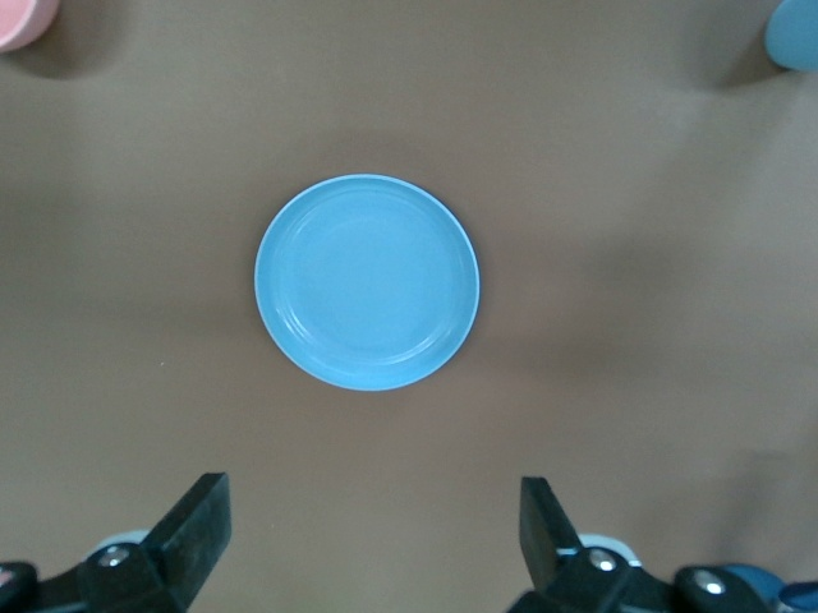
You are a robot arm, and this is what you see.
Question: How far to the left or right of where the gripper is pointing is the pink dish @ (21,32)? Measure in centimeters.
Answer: Left 27 cm

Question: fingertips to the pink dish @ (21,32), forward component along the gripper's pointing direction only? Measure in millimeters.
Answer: ~223 mm

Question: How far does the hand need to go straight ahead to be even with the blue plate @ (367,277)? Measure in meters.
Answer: ~0.30 m

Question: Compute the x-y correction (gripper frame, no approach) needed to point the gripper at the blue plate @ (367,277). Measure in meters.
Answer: Left 0.03 m, up 0.05 m

